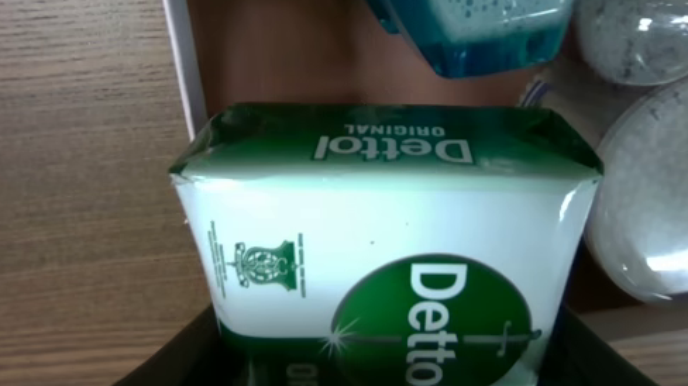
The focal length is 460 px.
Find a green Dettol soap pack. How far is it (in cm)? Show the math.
Pixel: (385, 217)
Endpoints: (198, 245), (575, 245)
Size in pixels = 575 - 198 = 377 px
Real size: about 5.0 cm
Distance = focal length * real size / size in pixels = 460 * 5.0 / 377 = 6.1 cm
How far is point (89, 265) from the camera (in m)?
0.218
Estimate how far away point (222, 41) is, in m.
0.193
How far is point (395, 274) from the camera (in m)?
0.061
